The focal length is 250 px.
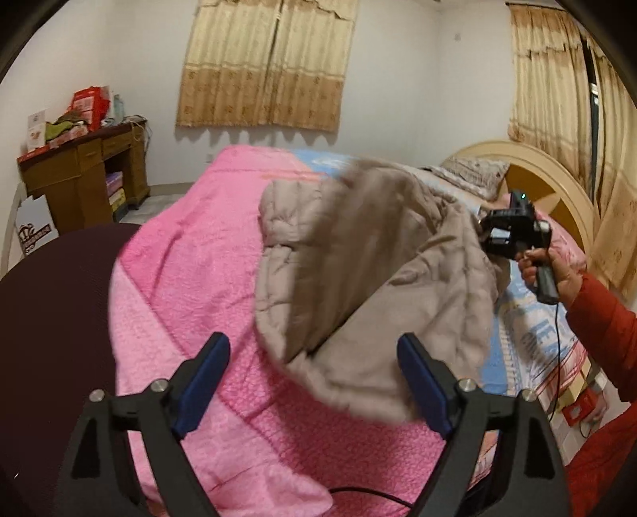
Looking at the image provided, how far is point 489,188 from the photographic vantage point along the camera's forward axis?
124.9cm

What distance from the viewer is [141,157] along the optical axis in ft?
4.94

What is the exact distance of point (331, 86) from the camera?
1.66 metres

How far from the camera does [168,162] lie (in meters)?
1.76

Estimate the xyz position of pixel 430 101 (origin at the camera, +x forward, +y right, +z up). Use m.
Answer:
(1.797, 1.211, 1.708)

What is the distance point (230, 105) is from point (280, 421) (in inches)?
84.17

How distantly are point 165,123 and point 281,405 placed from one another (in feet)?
7.49

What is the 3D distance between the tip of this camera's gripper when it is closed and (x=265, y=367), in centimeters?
10.6

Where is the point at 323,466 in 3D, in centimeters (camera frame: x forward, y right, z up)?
(15.5, 1.1, -16.5)

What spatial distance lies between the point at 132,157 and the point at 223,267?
1842 millimetres

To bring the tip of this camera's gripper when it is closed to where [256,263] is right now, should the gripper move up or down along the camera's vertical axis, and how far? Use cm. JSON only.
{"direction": "up", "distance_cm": 4.4}

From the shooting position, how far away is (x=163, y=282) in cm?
25.2

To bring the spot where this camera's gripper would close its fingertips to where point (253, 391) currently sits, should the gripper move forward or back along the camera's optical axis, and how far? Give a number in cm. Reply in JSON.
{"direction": "forward", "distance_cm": 6.0}

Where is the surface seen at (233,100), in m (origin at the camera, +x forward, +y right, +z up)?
(1.562, -0.625, 1.390)

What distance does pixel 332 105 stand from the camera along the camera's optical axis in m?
1.78

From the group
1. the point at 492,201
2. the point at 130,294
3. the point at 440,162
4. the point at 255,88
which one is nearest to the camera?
the point at 130,294

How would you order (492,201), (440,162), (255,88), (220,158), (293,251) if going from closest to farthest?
1. (293,251)
2. (220,158)
3. (492,201)
4. (255,88)
5. (440,162)

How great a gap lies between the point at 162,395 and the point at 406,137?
2686mm

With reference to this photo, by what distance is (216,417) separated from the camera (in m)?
0.16

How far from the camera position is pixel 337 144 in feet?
6.73

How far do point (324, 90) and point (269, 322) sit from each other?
7.097ft

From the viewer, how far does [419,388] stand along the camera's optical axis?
8.5 centimetres

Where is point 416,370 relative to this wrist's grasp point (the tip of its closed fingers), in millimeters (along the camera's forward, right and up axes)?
(-40, 45, -8)

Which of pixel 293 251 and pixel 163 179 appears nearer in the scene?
pixel 293 251

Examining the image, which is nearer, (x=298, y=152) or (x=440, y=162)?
(x=298, y=152)

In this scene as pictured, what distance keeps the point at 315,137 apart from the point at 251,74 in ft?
2.70

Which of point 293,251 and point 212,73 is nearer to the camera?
point 293,251
